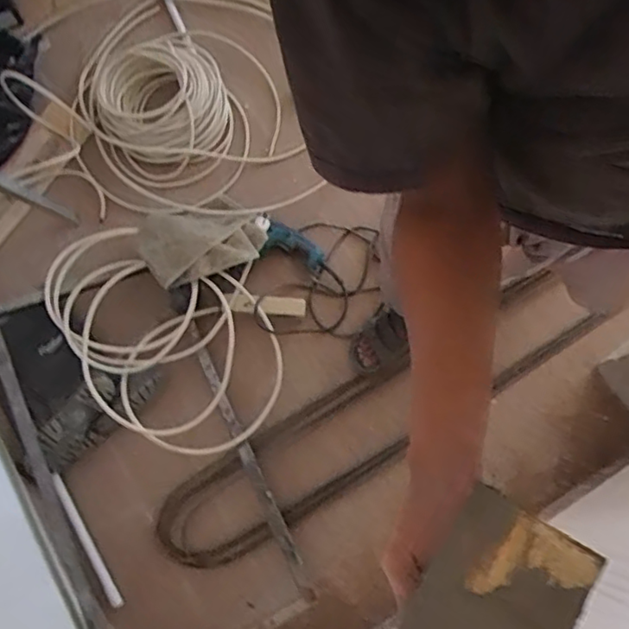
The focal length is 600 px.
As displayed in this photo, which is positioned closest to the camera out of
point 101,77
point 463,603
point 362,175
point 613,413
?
point 463,603

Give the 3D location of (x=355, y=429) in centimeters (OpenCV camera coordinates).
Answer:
(9.9, 27.7, 143.9)

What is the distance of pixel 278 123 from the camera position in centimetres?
163.4

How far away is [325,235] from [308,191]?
11.9cm

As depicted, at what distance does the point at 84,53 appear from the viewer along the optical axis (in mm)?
1668

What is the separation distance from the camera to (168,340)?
139.4 centimetres

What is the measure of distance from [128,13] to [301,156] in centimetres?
68.6

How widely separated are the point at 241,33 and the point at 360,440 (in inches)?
46.33

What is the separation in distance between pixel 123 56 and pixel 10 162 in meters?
0.42

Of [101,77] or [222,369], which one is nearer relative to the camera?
[222,369]

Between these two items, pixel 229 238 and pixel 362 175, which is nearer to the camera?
pixel 362 175

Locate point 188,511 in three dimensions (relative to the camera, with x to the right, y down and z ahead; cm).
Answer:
(-28.6, 44.6, 136.0)

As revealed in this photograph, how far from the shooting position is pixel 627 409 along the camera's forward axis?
4.682ft

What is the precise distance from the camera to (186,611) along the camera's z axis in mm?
1322

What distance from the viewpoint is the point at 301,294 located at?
149.1 cm

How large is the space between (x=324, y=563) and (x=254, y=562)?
0.19m

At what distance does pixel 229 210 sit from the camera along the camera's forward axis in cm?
150.9

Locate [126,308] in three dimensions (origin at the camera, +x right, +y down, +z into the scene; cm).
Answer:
(-44.5, -1.5, 141.7)

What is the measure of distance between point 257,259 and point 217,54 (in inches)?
24.51

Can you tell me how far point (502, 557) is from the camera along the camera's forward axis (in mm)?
364

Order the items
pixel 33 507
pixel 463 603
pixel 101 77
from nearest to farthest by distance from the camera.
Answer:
pixel 463 603 < pixel 33 507 < pixel 101 77

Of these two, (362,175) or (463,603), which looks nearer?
(463,603)

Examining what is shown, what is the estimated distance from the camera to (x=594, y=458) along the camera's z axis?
1.43 meters
